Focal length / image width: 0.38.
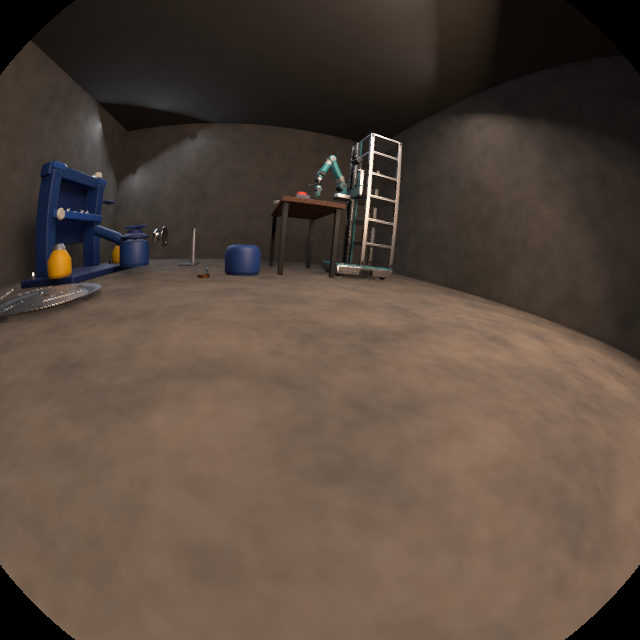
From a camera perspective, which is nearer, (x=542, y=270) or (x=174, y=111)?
(x=542, y=270)

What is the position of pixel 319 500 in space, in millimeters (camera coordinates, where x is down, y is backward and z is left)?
(192, -209, 1)

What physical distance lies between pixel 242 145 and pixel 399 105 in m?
3.026

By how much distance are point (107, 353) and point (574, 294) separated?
2.924 metres

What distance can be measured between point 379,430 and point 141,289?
4.714 feet

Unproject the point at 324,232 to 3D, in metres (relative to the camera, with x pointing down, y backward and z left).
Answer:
(-1.812, -4.810, -0.093)

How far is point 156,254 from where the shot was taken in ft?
12.955

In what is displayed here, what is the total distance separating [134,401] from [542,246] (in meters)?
2.921

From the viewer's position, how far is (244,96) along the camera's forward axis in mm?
2641

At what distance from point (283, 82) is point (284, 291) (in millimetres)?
3491

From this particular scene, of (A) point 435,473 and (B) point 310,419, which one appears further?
(B) point 310,419

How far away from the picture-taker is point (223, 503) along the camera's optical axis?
0.187 metres

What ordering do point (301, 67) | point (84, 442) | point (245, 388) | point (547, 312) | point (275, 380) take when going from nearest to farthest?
point (84, 442) < point (245, 388) < point (275, 380) < point (547, 312) < point (301, 67)

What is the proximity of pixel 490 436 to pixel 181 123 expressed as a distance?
19.445ft

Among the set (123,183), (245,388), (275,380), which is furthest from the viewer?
(123,183)

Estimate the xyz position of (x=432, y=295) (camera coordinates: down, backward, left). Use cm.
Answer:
(-21.0, -192.0, -96.2)

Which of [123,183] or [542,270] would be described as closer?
[542,270]

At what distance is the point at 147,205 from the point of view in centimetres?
358.8

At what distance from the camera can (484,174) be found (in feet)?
6.951

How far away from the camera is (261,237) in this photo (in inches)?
176.80

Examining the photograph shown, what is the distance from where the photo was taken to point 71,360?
0.351 m

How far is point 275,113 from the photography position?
129.44 inches

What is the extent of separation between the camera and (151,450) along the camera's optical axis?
0.226m
